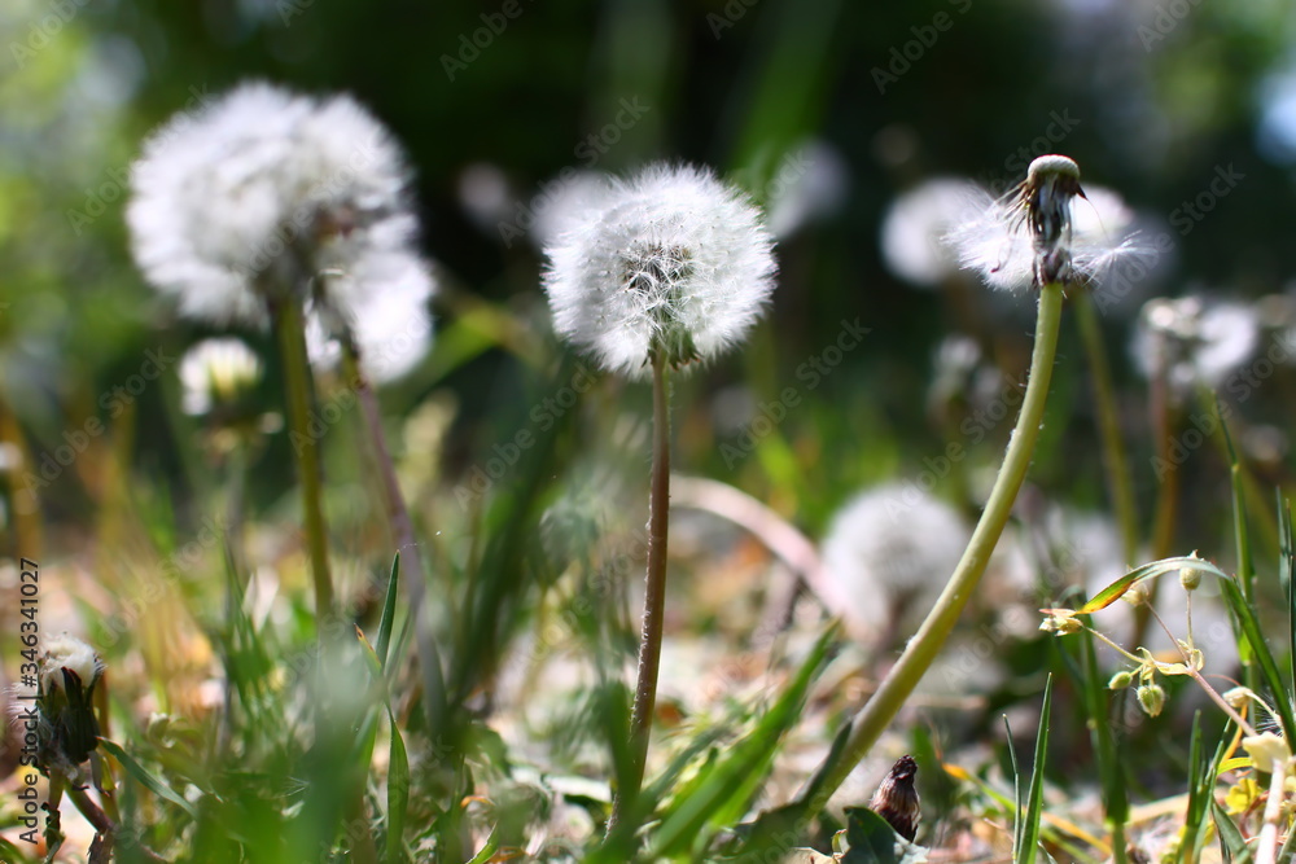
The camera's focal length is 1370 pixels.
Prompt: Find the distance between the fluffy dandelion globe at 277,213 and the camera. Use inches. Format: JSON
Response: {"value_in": 9.7}

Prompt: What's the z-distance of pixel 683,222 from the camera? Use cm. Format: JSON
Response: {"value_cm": 20.6}

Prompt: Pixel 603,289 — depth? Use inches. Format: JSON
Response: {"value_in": 8.1}

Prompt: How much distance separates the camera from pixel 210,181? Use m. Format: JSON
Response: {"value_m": 0.260}

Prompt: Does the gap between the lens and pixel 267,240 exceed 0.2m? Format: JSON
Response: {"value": true}

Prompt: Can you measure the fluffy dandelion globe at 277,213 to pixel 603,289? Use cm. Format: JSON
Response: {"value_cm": 7.4}

